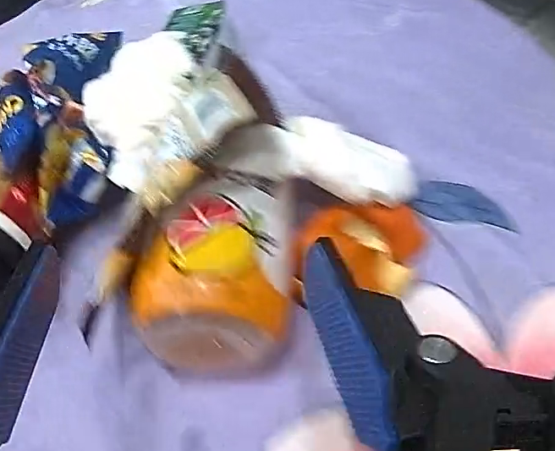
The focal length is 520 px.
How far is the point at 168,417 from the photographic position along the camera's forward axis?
0.209 m

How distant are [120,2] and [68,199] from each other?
0.347m

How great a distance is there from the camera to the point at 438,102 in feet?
0.957

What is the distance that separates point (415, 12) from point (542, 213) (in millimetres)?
198

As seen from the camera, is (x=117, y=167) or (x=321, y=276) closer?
(x=321, y=276)

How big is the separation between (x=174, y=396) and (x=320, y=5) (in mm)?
317

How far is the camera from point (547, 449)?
7.2 cm

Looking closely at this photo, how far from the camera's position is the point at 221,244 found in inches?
7.44

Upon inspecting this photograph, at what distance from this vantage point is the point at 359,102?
0.308 metres

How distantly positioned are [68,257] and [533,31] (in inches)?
29.52

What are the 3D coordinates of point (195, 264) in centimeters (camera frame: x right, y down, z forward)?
(-2.9, 1.4, 18.5)

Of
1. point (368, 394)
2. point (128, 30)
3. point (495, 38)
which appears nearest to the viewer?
point (368, 394)

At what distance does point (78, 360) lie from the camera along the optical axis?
0.771ft

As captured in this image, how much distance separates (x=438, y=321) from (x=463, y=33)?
213 millimetres

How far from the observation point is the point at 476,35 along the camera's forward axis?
32.3cm

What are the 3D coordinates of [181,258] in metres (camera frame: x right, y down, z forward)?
(-0.034, 0.012, 0.187)

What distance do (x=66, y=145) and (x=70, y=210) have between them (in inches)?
1.30

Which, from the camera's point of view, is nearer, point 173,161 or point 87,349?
point 173,161

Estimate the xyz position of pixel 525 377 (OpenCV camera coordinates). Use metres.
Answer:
(0.046, 0.030, 0.085)

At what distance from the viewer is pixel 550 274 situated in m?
0.210

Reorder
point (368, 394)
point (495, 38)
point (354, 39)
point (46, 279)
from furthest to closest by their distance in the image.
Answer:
point (354, 39)
point (495, 38)
point (46, 279)
point (368, 394)

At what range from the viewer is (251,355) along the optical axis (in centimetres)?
19.8

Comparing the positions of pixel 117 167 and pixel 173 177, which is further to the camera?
pixel 117 167
